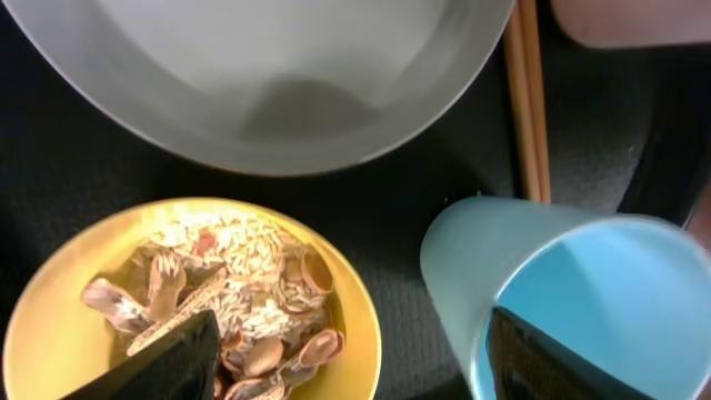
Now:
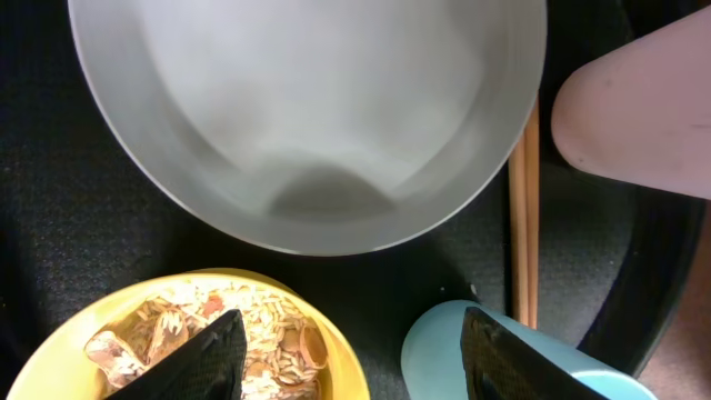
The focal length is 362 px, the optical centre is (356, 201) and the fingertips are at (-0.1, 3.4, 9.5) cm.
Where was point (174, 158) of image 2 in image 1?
[130, 89]
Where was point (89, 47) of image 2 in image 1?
out of view
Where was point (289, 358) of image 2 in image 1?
[294, 287]
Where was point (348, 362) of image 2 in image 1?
[353, 285]
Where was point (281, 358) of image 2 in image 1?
[286, 288]
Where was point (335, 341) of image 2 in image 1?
[339, 265]
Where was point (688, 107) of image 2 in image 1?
out of view
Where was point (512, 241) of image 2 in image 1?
[517, 139]
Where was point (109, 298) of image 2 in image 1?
[85, 239]
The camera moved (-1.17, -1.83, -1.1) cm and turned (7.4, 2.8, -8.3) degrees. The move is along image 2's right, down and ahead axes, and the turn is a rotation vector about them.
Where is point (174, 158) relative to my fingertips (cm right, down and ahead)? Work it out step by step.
Same point in image 1: (130, 89)
Lens distortion: small
Corrected for the turn = (130, 89) rotated by (-7.4, -2.8, 8.3) degrees = (129, 104)
Shift in y = 104 − 158 = -54 px
Pixels from centre = 104 − 201 = -97 px
Depth = (focal length × move down − pixels from centre × move ahead) / shift = (362 × (-1.83) − (-97) × (-1.1)) / (-54) = (-662.46 − 106.7) / (-54) = -769.16 / (-54) = 14.2 cm
Right of the camera = (x − centre x) × depth / focal length = (174 − 356) × 14.2 / 362 = -7.1 cm
Down from the camera = (y − centre y) × depth / focal length = (158 − 201) × 14.2 / 362 = -1.7 cm
From the fingertips = (right, down, depth) − fingertips = (-7.1, -1.7, 14.2) − (-0.1, 3.4, 9.5) = (-7.0, -5.1, 4.7) cm
Is that point where the fingertips would close? no
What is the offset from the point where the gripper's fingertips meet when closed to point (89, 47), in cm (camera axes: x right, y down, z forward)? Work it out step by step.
Same point in image 1: out of view, so can't triangulate
Depth ≈ 12.4 cm
Right of the camera ≈ -9.3 cm
Down from the camera ≈ -5.3 cm
From the fingertips = (right, down, depth) − fingertips = (-9.3, -5.3, 12.4) − (-0.1, 3.4, 9.5) = (-9.2, -8.7, 2.9) cm
Is that point where the fingertips would close? no
